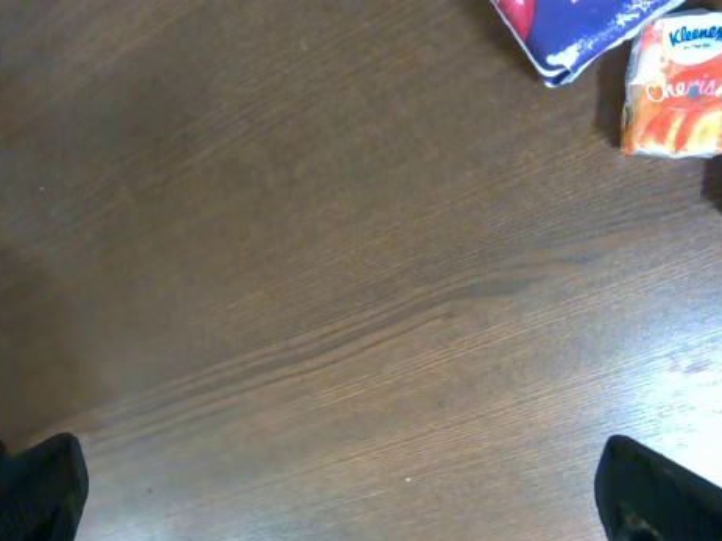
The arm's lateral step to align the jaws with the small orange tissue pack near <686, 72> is 8 in to the right.
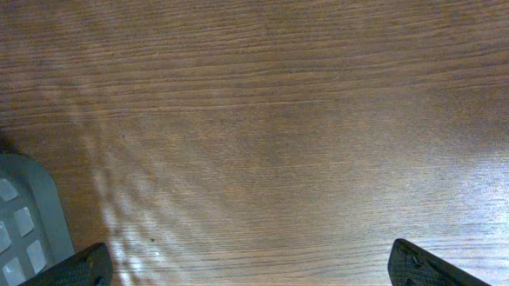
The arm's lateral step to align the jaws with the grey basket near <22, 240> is 7 in to the left.
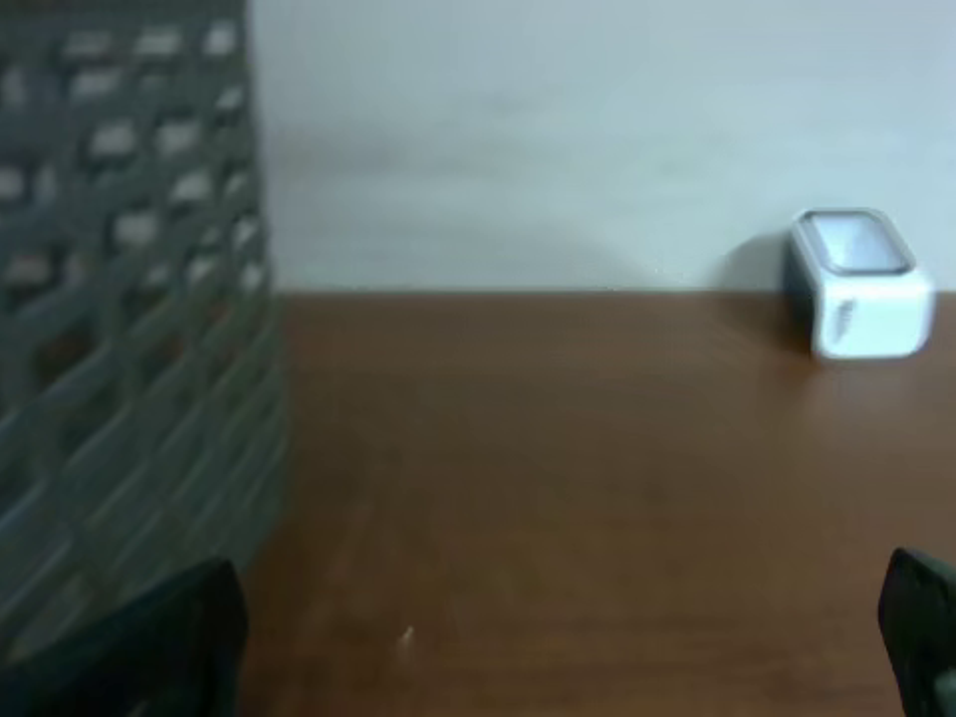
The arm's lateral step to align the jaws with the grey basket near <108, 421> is 5 in to the left.
